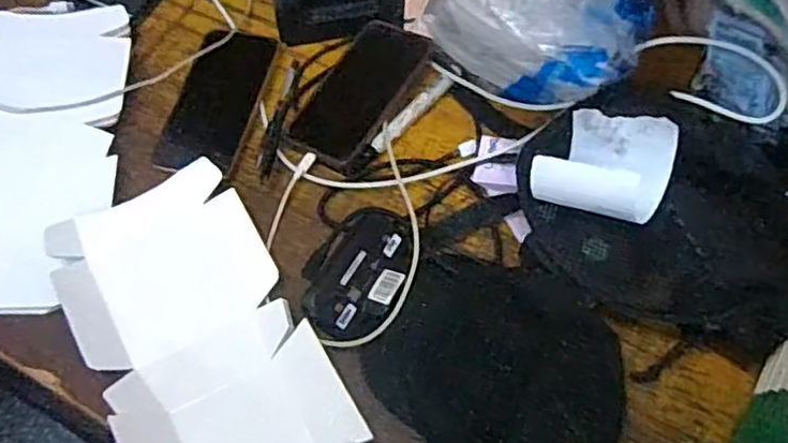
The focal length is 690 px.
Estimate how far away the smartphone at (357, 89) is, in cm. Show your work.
Edges: (419, 35), (318, 158)
Real size parallel to the image plane: about 15.2 cm
Size in pixels = sqrt((419 - 318)^2 + (158 - 35)^2) = 159 px
Distance from the camera = focal length * real size / size in pixels = 690 * 15.2 / 159 = 66.0 cm
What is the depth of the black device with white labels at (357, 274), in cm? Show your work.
Edges: (406, 219), (317, 334)
Real size parallel to the image plane: about 12.0 cm
Size in pixels = sqrt((406 - 317)^2 + (334 - 219)^2) = 145 px
Distance from the camera = focal length * real size / size in pixels = 690 * 12.0 / 145 = 57.1 cm
